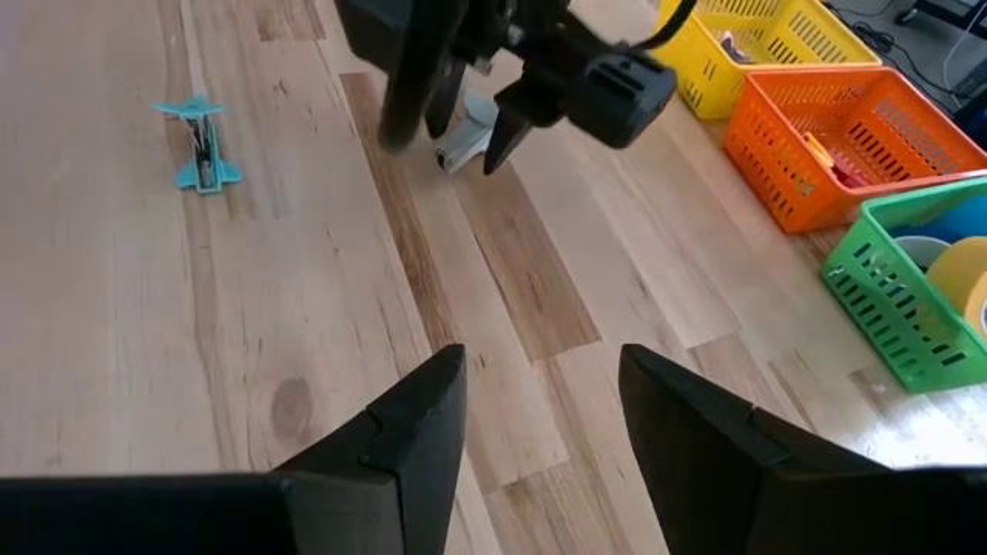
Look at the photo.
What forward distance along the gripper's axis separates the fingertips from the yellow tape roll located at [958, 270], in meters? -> 0.14 meters
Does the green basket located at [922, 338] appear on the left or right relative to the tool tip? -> right
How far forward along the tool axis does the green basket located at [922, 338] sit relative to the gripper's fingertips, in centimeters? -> 14 centimeters
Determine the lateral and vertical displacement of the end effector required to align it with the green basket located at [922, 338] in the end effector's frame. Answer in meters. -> right by 0.22 meters, then down by 0.07 meters
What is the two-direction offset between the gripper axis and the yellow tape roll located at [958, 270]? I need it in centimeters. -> right by 22 centimeters, then down by 3 centimeters
